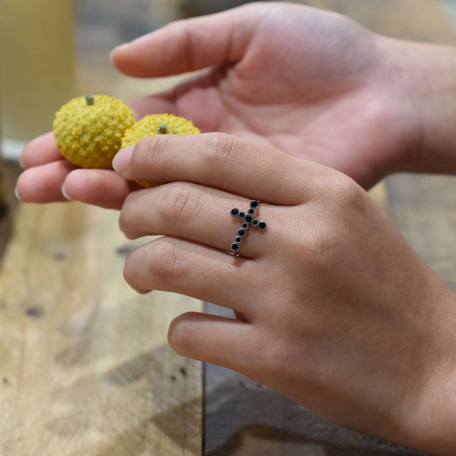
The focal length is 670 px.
How far does the black cross motif lie from the point of view of this shot in m? Round it.
0.21

Give me the longest visible dimension of the black cross motif. Answer in m. Round it.
0.02

Tell me the width of the black cross motif in the real world. Answer in m. Round it.
0.01

